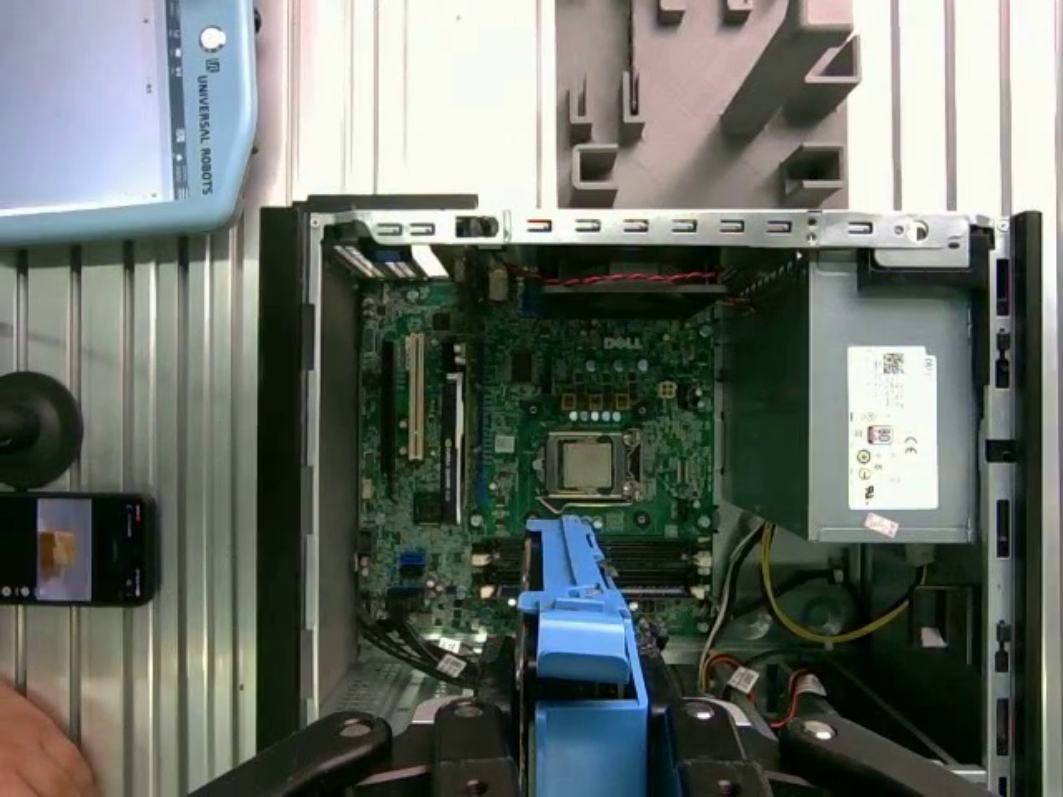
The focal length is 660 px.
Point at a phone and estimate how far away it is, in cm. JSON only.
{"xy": [75, 548], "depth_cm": 45.7}
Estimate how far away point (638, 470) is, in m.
0.45
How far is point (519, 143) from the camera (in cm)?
46.7
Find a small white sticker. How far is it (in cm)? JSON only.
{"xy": [743, 679], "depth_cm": 38.1}
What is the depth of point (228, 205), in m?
0.43
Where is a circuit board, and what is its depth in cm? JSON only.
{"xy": [573, 415], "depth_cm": 44.5}
